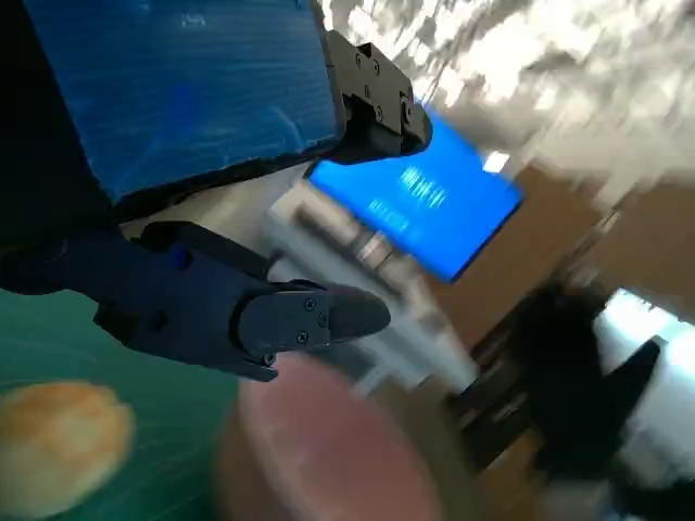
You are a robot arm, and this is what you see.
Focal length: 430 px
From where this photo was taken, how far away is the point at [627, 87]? 3.53 meters.
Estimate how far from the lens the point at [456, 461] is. 2.58 meters.
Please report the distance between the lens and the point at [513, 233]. 3.20 meters.
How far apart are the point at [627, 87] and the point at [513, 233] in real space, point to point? 1.69 meters.
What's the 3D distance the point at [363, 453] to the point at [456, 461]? 2.49 meters.
